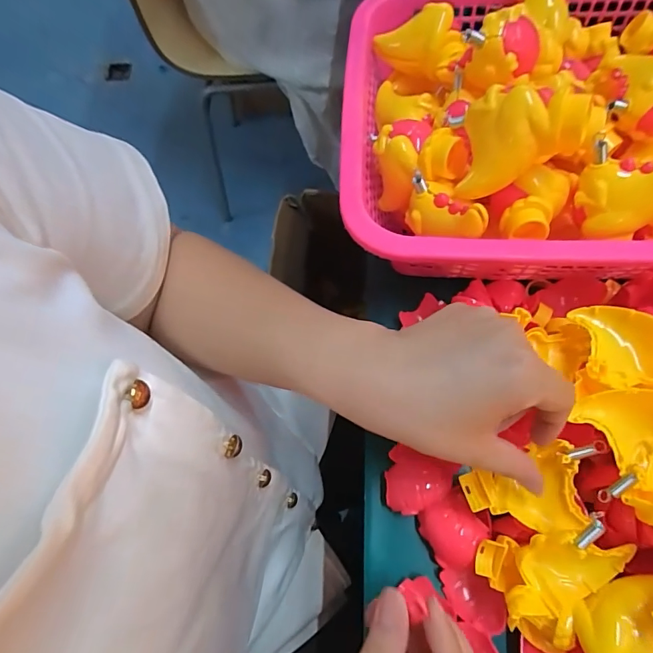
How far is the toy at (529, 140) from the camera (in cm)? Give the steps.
Edges: (454, 189), (606, 117)
Physical size ≈ 10.0 cm
Size in pixels = sqrt((606 - 454)^2 + (189 - 117)^2) = 168 px
Focal length ≈ 430 px
Distance = focal length * physical size / size in pixels = 430 * 10.0 / 168 = 25.6 cm
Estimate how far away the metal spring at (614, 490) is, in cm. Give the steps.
Edges: (599, 501), (637, 476)
Physical size ≈ 2.4 cm
Size in pixels = sqrt((637 - 599)^2 + (501 - 476)^2) = 45 px
Distance = focal length * physical size / size in pixels = 430 * 2.4 / 45 = 22.9 cm
